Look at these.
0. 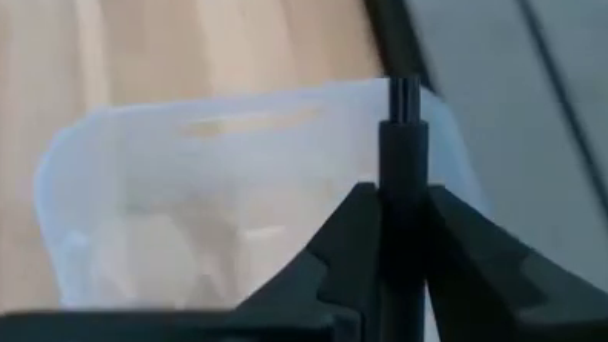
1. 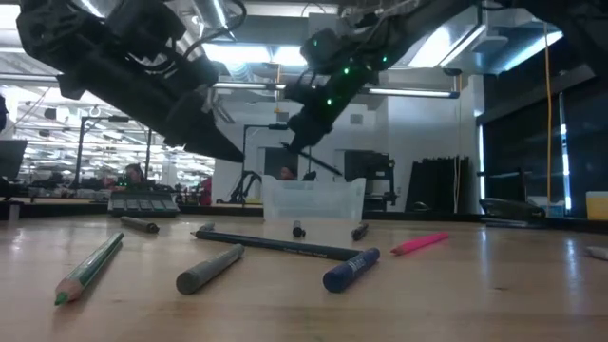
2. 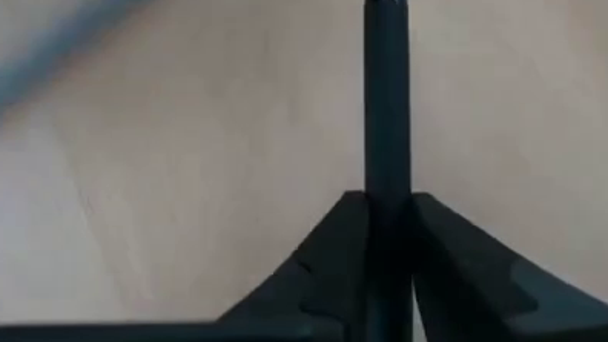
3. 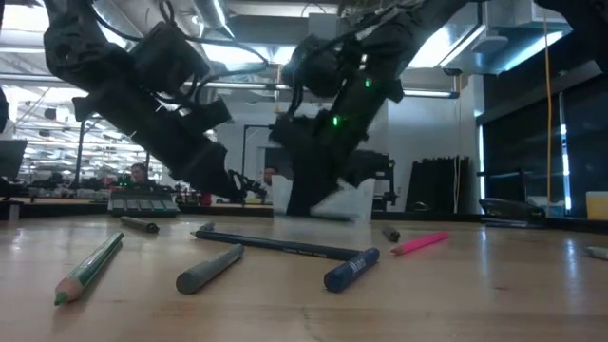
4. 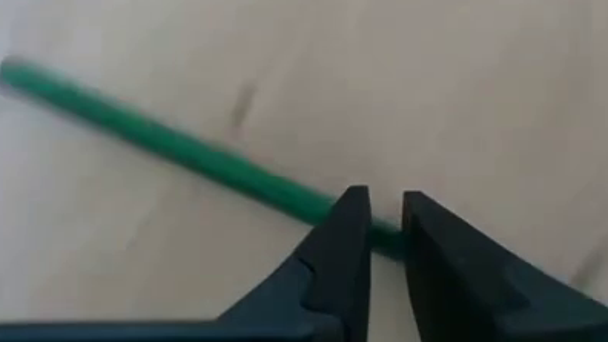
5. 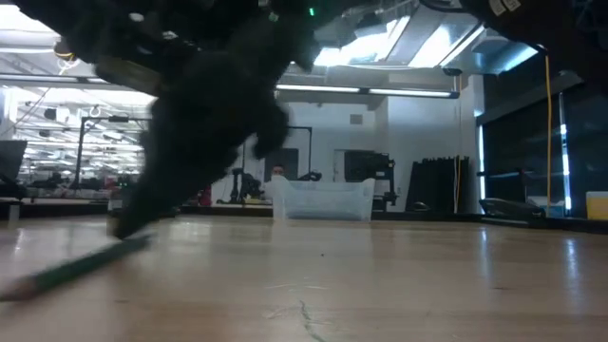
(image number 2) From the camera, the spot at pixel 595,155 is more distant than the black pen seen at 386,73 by 2.4 centimeters.
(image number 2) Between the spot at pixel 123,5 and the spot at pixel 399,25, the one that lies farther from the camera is the spot at pixel 123,5.
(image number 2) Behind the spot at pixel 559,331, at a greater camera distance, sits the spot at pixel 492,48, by 8.9 centimeters.
